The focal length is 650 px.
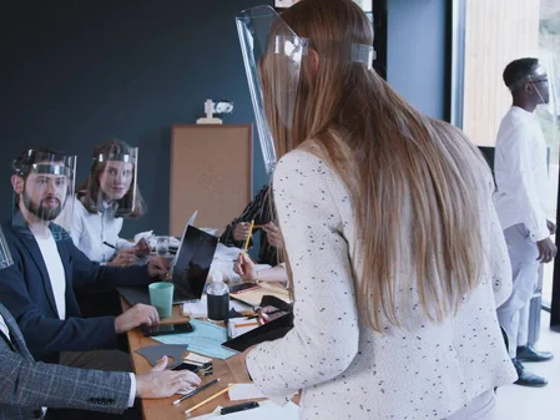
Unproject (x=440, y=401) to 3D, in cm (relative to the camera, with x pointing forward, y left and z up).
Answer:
(96, -24, -28)

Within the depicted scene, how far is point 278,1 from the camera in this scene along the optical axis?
17.1ft

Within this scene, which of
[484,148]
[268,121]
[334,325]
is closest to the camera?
[334,325]

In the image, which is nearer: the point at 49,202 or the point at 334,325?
the point at 334,325

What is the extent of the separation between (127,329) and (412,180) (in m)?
1.31

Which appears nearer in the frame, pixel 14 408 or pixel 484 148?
pixel 14 408

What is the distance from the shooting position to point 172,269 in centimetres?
243

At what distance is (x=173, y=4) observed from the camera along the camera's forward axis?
5087mm

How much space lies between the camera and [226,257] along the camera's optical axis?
289 cm

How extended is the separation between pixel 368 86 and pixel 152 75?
436cm

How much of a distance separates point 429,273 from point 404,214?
0.09 m

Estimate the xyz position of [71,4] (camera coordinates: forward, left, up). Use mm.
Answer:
(4882, 1569, 1550)

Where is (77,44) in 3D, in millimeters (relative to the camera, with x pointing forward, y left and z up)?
(4925, 1535, 1260)

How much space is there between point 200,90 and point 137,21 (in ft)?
2.31

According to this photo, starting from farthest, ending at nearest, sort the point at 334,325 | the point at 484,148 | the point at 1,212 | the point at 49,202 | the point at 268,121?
the point at 1,212, the point at 484,148, the point at 49,202, the point at 268,121, the point at 334,325

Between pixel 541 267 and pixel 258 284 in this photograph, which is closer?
pixel 258 284

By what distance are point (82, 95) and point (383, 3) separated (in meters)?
2.38

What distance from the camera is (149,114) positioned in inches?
202

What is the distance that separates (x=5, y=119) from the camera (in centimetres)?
485

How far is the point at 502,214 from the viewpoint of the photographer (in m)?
3.36

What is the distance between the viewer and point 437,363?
3.13ft

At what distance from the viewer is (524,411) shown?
296cm

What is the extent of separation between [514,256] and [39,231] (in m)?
2.39
